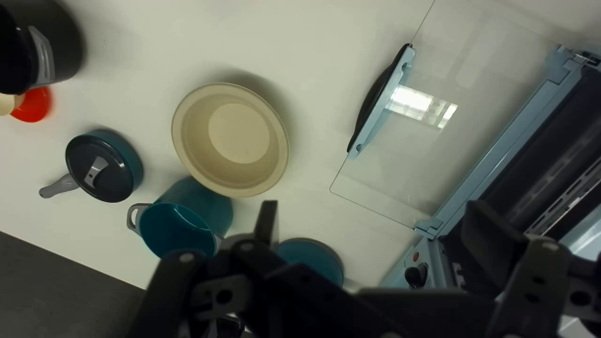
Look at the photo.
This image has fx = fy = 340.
Prompt: From where the camera sits, does the spot at pixel (x=282, y=42) lie nearer than the spot at pixel (x=469, y=317)?
Response: nope

Prompt: how far behind the spot at pixel (x=269, y=258), depth-wise, is the spot at pixel (x=417, y=126) in inches? Say it as you would aloud.
Response: twelve inches

Prompt: Between the spot at pixel (x=269, y=258) and the spot at pixel (x=469, y=317), what's the distance in inches? Say it as you would aloud.
Response: two inches

Prompt: Which is closer to where the photo was taken from, the spot at pixel (x=506, y=140) or the spot at pixel (x=350, y=273)?
Response: the spot at pixel (x=506, y=140)

Prompt: If you measured straight from the spot at pixel (x=506, y=140) to the spot at pixel (x=6, y=174) with a ruler, what would you get in inches? Say it as you would aloud.
Response: thirty-one inches

